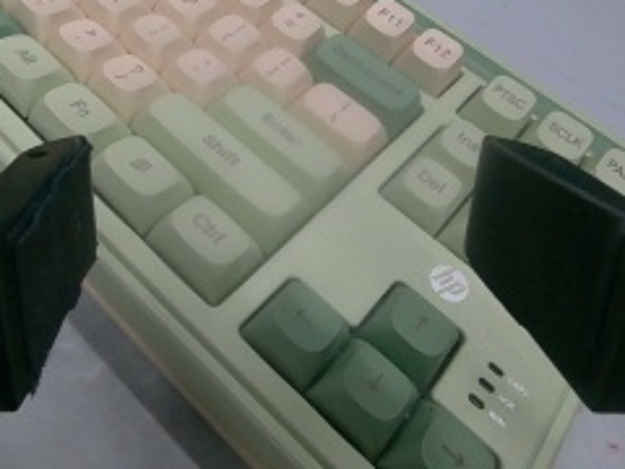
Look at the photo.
> I want to know how far the arrow keys is from the camera. No need to be exact. Tell me briefly.
About 120 mm.
> I need the width of one of the arrow keys. No need to be exact. Tell me briefly.
Around 17 mm, I'd say.
